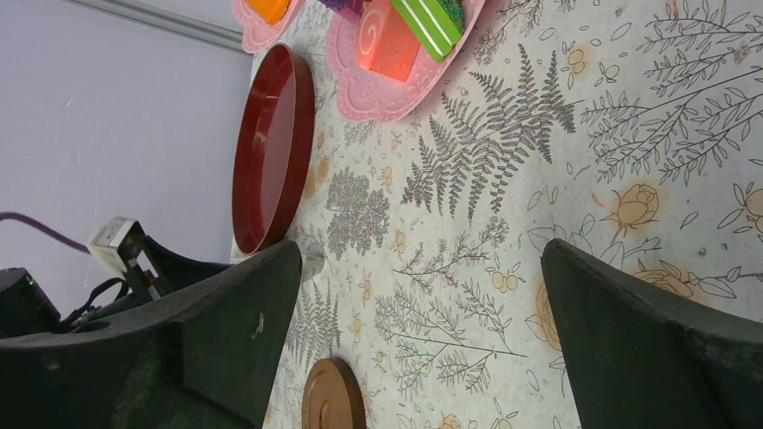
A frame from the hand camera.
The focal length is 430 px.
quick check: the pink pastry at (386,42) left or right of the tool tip left
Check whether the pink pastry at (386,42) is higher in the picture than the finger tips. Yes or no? Yes
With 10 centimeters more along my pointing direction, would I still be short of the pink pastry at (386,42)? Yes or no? Yes
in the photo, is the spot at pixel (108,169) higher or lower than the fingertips Higher
